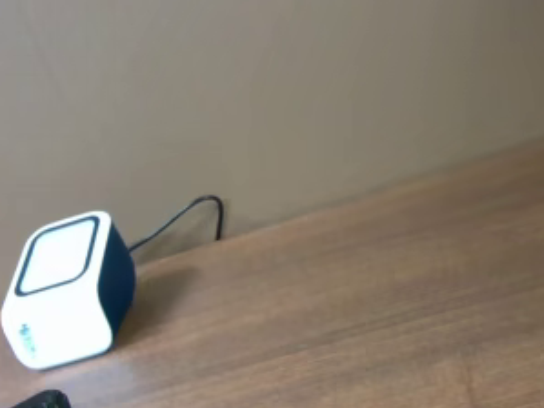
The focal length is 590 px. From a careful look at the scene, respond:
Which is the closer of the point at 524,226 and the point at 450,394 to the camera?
the point at 450,394

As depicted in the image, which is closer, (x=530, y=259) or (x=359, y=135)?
(x=530, y=259)

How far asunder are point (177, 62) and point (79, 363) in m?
0.289

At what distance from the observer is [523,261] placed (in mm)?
422

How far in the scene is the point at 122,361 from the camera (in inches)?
20.06

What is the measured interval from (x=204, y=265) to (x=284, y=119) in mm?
170

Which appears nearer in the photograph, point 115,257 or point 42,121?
point 115,257

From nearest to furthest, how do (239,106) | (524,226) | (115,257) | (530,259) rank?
(530,259)
(524,226)
(115,257)
(239,106)

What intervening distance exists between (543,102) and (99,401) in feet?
1.642

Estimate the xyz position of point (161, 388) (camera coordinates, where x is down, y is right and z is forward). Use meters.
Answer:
(0.137, -0.080, 0.454)

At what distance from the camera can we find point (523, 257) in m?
0.426

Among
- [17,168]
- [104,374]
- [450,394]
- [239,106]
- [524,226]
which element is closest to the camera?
[450,394]

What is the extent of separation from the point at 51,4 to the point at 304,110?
252mm

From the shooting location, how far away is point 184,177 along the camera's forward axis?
644mm

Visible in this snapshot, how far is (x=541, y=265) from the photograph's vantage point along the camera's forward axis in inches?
16.21

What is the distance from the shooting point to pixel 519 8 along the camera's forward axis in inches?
21.60

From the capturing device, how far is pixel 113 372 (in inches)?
19.60

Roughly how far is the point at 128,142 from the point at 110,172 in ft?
0.127

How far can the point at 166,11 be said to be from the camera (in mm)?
572

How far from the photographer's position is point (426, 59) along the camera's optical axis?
57.5cm

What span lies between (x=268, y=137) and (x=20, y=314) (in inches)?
10.87

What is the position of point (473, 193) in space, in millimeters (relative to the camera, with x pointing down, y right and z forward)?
(-10, 194, 544)

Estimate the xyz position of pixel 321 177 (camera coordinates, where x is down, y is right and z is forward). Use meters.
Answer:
(-0.028, 0.055, 0.635)
